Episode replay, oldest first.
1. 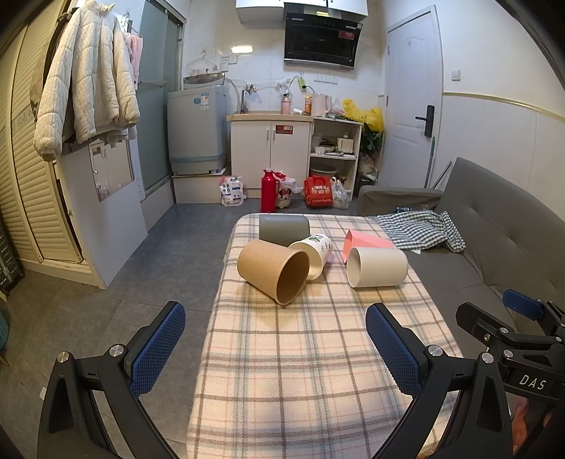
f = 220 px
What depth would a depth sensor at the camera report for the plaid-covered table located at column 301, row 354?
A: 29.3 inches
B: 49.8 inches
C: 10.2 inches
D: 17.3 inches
C
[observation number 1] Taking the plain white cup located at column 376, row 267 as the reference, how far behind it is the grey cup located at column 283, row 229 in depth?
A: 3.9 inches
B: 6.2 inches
A
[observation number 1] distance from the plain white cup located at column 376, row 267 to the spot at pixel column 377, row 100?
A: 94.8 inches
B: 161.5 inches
A
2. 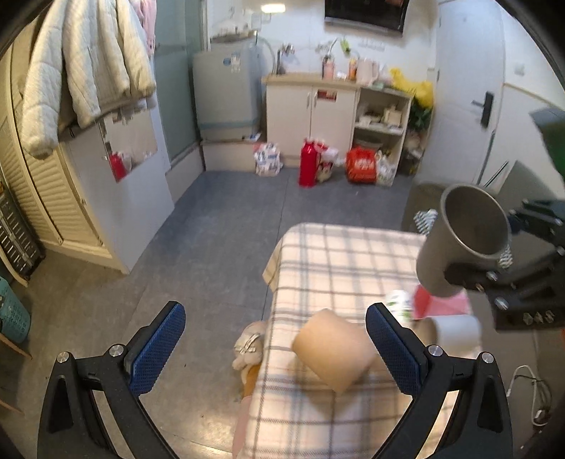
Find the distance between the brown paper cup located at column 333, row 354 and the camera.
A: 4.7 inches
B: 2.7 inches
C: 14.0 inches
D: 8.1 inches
D
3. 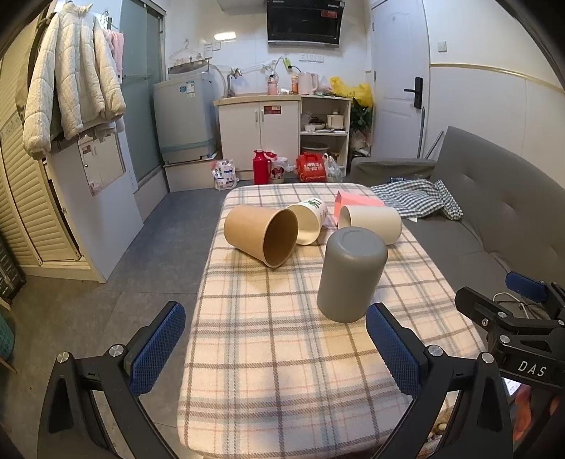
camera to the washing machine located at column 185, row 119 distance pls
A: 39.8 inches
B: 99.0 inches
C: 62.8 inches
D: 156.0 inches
C
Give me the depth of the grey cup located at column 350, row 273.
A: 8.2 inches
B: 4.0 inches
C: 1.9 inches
A
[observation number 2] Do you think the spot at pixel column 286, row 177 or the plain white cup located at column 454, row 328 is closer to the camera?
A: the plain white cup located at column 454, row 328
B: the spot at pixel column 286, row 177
A
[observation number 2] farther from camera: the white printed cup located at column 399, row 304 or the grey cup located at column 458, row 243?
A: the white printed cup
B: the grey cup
A
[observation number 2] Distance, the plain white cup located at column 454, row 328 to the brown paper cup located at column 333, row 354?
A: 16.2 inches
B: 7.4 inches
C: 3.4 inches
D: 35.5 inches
B
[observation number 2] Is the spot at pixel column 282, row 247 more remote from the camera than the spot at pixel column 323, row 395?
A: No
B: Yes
B
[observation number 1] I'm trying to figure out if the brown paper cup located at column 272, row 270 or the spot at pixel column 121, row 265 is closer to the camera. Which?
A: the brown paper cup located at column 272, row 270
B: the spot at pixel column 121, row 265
A
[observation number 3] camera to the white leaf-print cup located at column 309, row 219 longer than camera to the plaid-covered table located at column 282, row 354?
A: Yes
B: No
A
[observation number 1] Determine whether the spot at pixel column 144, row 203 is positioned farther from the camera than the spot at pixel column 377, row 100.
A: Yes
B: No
B
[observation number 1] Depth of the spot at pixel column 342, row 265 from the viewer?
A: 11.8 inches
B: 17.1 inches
B
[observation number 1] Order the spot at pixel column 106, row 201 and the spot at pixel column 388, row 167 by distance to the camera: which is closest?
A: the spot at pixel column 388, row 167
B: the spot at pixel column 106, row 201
B
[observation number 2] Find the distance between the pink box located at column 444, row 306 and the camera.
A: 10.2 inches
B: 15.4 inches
A
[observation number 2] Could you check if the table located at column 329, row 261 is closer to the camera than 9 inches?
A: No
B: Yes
A
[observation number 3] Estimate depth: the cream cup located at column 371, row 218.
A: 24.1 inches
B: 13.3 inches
B
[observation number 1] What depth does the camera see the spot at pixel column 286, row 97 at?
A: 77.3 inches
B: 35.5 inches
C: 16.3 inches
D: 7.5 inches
A
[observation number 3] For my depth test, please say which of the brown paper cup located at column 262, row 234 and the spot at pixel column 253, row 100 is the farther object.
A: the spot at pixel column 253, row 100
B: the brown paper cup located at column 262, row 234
A
